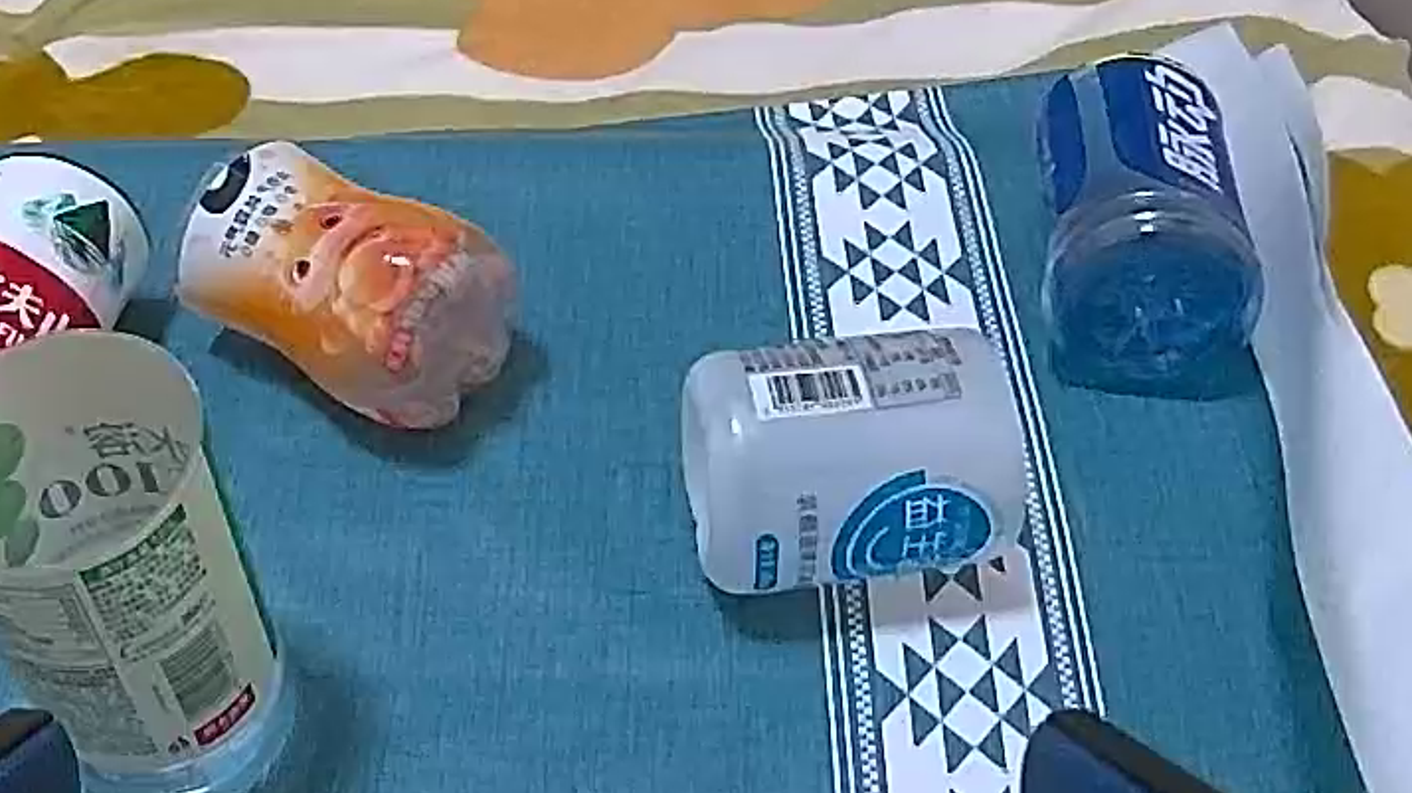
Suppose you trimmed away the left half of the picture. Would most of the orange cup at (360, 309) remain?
no
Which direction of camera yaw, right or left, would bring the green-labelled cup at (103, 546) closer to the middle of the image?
left
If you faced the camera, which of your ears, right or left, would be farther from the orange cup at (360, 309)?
left
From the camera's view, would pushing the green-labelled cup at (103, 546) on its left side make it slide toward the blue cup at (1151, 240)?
yes
